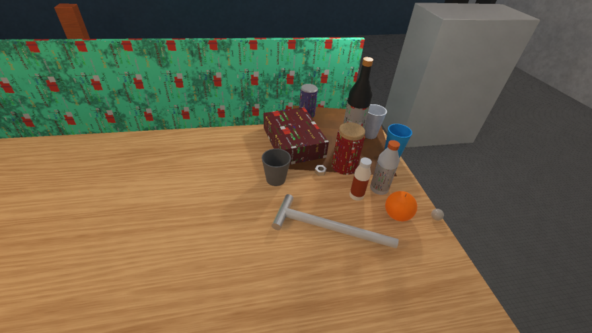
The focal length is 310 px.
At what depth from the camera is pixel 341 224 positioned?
809mm

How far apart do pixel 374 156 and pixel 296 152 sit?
0.931ft

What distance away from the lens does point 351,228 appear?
80.0cm

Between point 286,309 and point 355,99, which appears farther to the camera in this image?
point 355,99

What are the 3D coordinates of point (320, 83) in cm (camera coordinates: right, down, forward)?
(11.2, -38.4, 142.8)

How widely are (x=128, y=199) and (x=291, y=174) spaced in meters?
0.47

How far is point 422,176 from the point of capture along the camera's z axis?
2.26m

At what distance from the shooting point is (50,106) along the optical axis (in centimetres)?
127.3

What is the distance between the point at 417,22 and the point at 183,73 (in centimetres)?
164.5

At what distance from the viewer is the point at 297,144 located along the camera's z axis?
0.99 m

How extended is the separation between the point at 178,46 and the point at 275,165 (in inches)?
26.04

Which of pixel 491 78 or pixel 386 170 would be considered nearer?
pixel 386 170

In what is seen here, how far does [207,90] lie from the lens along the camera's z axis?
134.9cm

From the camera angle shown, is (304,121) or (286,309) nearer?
(286,309)

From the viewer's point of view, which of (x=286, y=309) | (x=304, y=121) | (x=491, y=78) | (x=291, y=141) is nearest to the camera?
(x=286, y=309)

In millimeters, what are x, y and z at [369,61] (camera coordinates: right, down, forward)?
(223, -319, 931)

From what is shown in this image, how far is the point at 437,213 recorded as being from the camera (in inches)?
33.50

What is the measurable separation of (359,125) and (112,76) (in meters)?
1.01

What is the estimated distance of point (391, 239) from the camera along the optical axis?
781 mm

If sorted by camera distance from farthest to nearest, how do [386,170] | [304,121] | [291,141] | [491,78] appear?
[491,78], [304,121], [291,141], [386,170]

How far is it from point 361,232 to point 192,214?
452 mm

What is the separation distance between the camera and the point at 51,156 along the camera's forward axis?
3.199 feet

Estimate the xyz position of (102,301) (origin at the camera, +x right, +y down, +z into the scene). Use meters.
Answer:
(-0.409, 0.285, 0.650)
